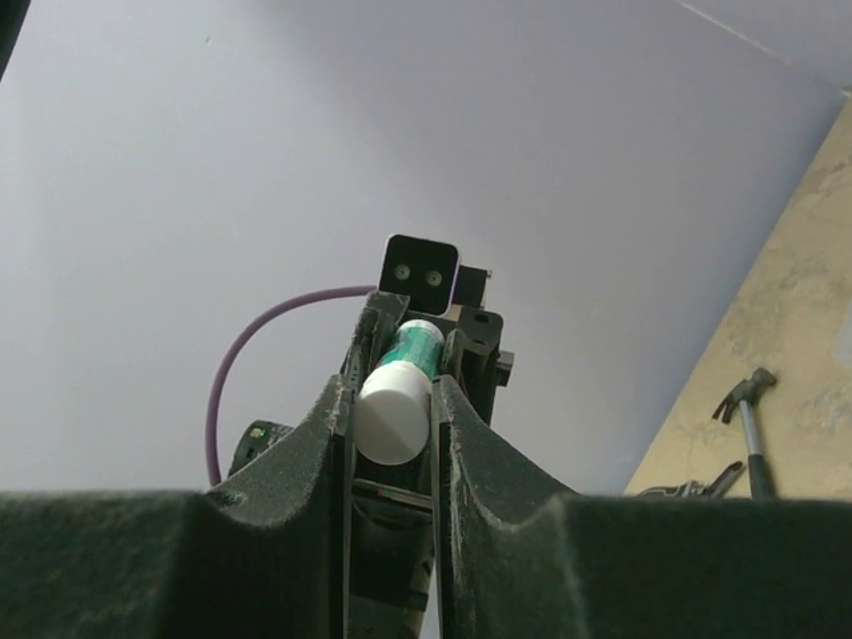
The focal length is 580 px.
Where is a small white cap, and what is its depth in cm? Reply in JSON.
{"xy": [392, 405], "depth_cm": 13.6}
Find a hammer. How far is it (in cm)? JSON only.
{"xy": [744, 396], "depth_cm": 53.6}
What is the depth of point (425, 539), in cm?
31.0
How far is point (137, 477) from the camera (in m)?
0.752
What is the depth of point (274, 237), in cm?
71.0
